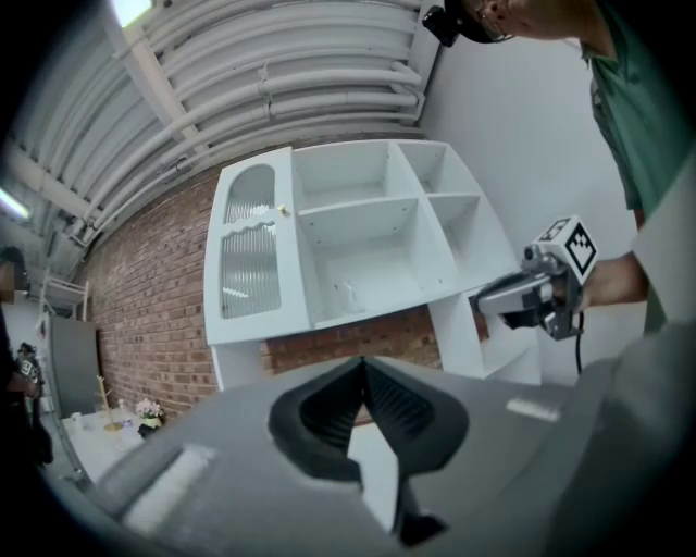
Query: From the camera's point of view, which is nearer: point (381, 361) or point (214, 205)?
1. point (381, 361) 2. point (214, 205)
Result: 1. point (381, 361)
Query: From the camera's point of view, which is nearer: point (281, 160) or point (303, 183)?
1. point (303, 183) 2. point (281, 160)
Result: 2. point (281, 160)
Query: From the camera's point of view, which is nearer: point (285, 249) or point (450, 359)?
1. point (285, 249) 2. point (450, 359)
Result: 1. point (285, 249)
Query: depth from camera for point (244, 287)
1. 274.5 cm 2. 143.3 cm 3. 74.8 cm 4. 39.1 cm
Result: 4. 39.1 cm
